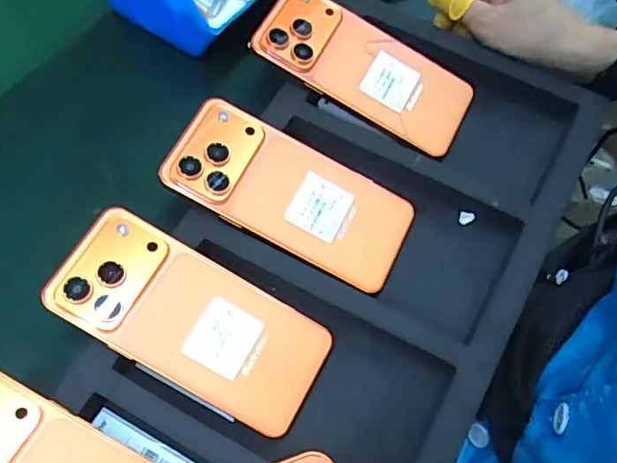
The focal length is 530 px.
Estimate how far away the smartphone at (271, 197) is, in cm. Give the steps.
Opposite edges: (180, 136), (398, 254)
Physical size parallel to the image plane ~ 16.7 cm
Size in pixels = sqrt((398 - 180)**2 + (254 - 136)**2) = 248 px
Distance = focal length * physical size / size in pixels = 530 * 16.7 / 248 = 35.7 cm
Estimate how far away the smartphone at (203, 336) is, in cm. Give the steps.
Opposite edges: (69, 255), (307, 395)
Physical size parallel to the image plane ~ 16.8 cm
Size in pixels = sqrt((307 - 69)**2 + (395 - 255)**2) = 276 px
Distance = focal length * physical size / size in pixels = 530 * 16.8 / 276 = 32.3 cm
